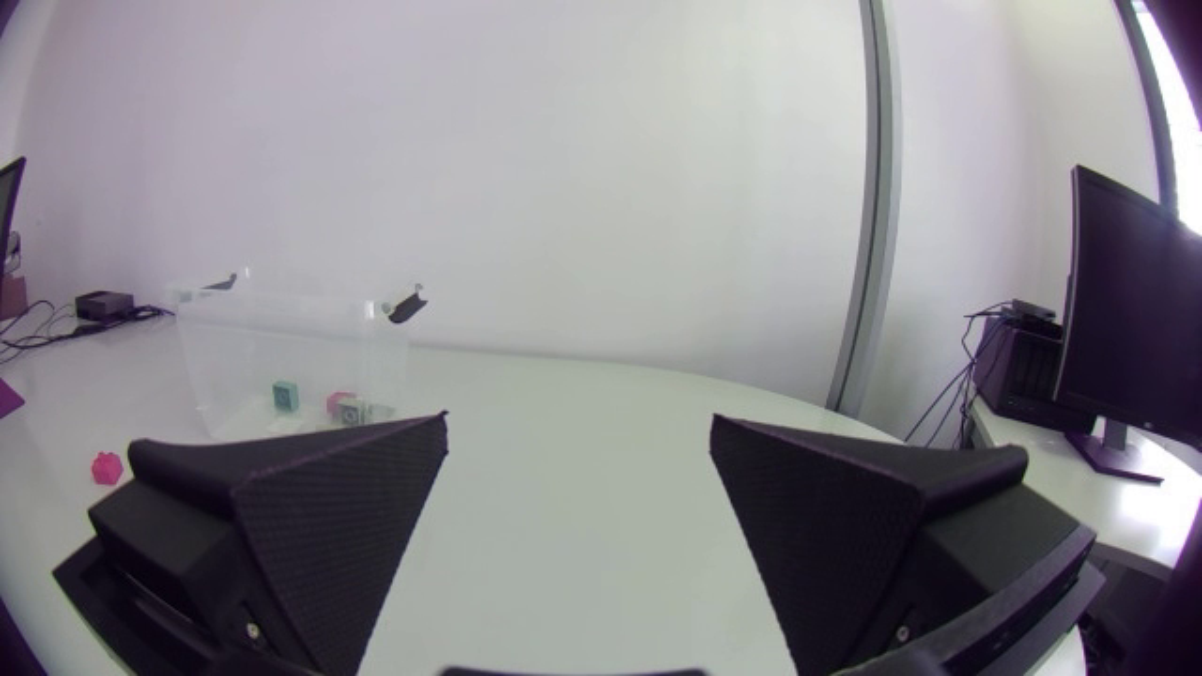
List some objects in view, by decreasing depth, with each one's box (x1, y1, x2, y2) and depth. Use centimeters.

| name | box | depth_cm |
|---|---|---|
| teal block | [272, 381, 299, 413] | 33.8 |
| clear plastic bin | [169, 280, 408, 441] | 32.3 |

